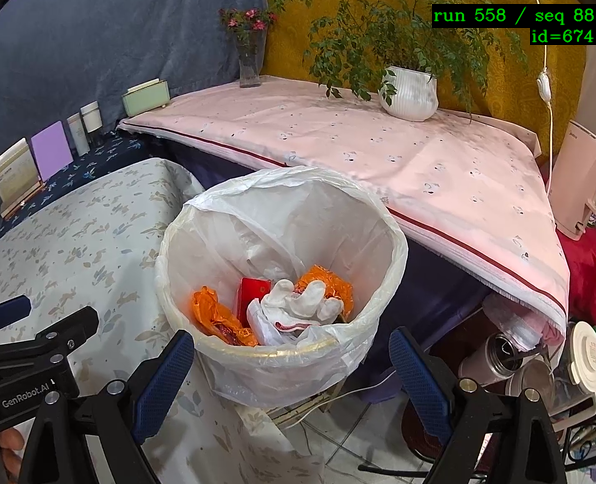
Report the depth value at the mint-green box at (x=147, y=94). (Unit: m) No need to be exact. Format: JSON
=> {"answer_m": 0.75}
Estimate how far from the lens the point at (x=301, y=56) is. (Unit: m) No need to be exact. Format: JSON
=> {"answer_m": 0.93}
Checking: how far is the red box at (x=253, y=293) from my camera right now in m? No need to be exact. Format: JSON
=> {"answer_m": 0.37}
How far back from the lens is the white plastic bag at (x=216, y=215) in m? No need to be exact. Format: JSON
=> {"answer_m": 0.31}
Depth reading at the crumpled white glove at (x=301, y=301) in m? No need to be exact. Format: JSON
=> {"answer_m": 0.30}
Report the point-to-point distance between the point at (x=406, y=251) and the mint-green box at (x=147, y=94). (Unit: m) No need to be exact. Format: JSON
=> {"answer_m": 1.03}
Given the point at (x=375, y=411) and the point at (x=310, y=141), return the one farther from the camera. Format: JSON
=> {"answer": "point at (x=375, y=411)"}
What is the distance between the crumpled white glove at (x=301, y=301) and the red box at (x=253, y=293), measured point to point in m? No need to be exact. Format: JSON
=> {"answer_m": 0.10}
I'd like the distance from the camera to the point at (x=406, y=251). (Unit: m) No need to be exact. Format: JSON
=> {"answer_m": 0.22}
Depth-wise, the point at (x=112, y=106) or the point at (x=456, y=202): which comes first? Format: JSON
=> {"answer": "point at (x=456, y=202)"}
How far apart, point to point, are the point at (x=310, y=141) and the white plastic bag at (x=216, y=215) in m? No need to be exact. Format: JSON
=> {"answer_m": 0.20}
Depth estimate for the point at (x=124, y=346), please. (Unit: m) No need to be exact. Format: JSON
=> {"answer_m": 0.17}
